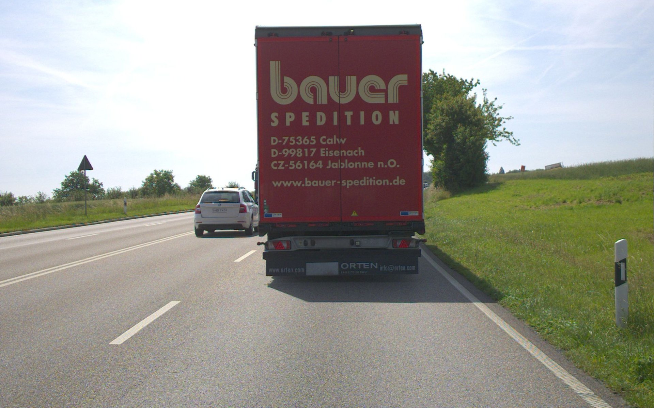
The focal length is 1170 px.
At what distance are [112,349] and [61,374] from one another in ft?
5.00

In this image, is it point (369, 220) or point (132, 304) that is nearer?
point (132, 304)

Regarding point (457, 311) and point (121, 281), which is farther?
point (121, 281)

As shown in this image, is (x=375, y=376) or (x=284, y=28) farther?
(x=284, y=28)

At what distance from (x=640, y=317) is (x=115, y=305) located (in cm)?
665

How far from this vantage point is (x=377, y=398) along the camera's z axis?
8302 millimetres

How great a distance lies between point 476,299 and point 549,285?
1.18m

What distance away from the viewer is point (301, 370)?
970cm

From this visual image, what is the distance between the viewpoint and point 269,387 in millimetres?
8722

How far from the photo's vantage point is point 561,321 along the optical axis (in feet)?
39.9

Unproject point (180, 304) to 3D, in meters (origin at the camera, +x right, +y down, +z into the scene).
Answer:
(-1.84, 1.33, 14.88)

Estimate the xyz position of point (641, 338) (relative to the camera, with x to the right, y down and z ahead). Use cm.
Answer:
(304, 132, 1120)

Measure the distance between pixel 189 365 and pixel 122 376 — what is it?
75cm

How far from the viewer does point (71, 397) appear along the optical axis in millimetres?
8399

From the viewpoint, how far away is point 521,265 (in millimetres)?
20561

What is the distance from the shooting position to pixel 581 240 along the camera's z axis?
27.1 m

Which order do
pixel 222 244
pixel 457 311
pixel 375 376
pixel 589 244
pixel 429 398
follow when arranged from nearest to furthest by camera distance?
pixel 429 398, pixel 375 376, pixel 457 311, pixel 589 244, pixel 222 244

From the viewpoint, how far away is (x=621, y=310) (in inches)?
527

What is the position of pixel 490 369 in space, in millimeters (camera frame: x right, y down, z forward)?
(1374, 1397, 9687)

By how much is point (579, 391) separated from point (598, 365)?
1139 mm

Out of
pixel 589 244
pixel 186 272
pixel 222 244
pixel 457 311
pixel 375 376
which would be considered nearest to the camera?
pixel 375 376

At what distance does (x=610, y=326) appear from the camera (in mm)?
11781

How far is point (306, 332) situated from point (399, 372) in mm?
2524
